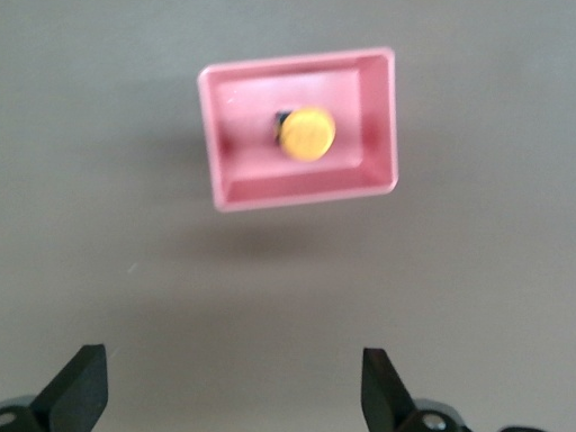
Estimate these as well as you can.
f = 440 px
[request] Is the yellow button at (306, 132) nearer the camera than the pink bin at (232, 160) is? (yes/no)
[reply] Yes
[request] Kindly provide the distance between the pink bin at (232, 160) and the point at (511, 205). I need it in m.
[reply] 0.282 m
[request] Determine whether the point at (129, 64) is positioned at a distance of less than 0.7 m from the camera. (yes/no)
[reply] Yes
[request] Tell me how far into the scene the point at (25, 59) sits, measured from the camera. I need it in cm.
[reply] 35.9 cm
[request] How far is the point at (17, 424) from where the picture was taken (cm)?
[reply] 10.3 cm
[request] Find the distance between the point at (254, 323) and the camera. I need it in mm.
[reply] 453 mm
